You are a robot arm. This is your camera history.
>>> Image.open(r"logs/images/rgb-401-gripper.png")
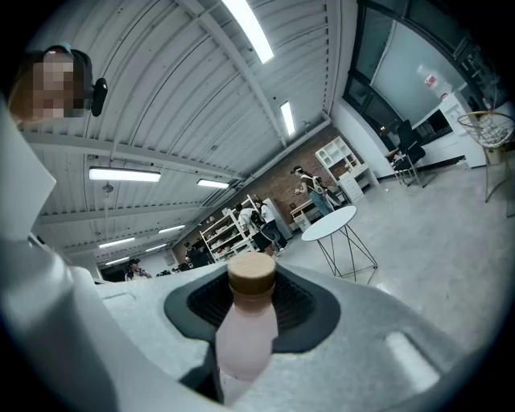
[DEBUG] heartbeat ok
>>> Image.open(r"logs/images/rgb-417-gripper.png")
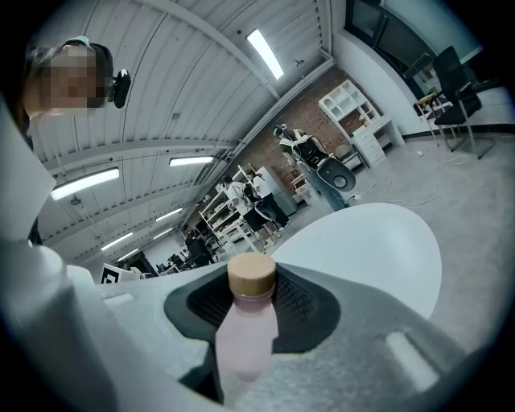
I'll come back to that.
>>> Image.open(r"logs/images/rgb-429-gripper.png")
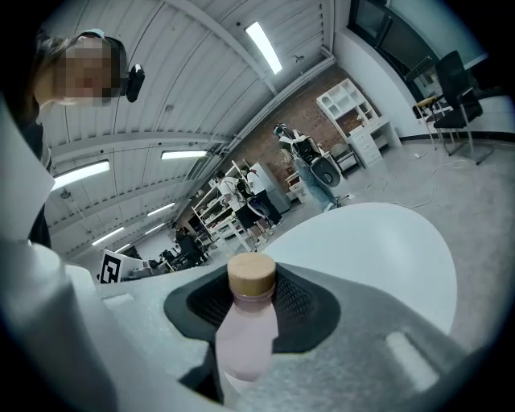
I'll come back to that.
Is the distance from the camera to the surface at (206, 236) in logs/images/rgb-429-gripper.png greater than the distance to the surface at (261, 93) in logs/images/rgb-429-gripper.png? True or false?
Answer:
True
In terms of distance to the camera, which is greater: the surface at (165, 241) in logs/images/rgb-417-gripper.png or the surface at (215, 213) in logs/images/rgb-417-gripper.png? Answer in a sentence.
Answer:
Of the surface at (165, 241) in logs/images/rgb-417-gripper.png and the surface at (215, 213) in logs/images/rgb-417-gripper.png, the camera is farther from the surface at (165, 241) in logs/images/rgb-417-gripper.png.
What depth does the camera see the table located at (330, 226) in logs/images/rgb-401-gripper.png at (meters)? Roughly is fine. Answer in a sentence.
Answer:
The z-distance from the camera to the table located at (330, 226) in logs/images/rgb-401-gripper.png is 0.9m.
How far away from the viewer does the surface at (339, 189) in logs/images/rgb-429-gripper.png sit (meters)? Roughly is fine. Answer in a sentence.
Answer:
Looking through the camera, the surface at (339, 189) in logs/images/rgb-429-gripper.png is about 2.2m away.
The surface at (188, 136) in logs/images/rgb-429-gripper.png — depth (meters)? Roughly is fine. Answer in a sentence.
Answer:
The surface at (188, 136) in logs/images/rgb-429-gripper.png sits 2.4m from the camera.
